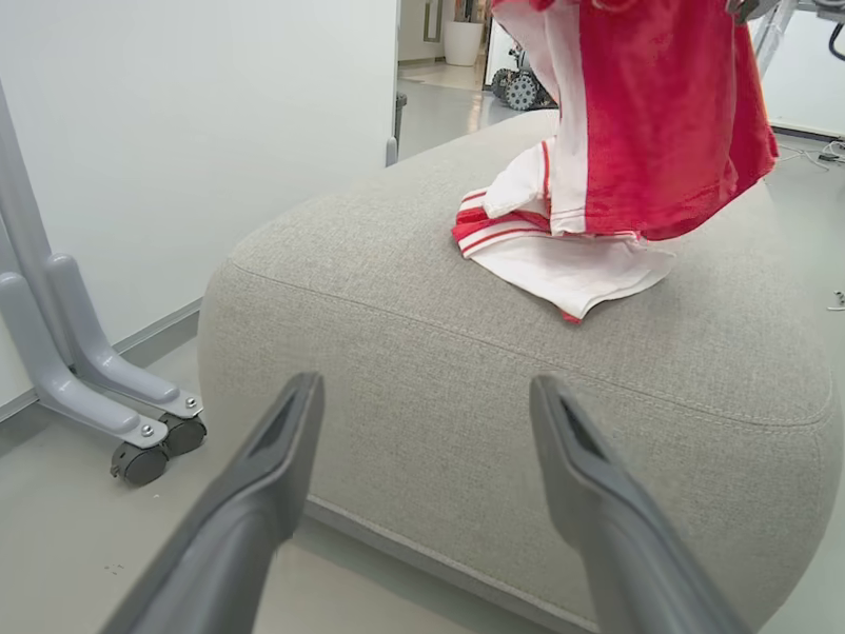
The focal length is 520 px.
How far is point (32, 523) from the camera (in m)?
0.588
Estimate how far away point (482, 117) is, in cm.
320.1
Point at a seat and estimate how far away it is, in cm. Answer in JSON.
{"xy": [474, 359], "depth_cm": 37.6}
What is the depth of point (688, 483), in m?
0.336
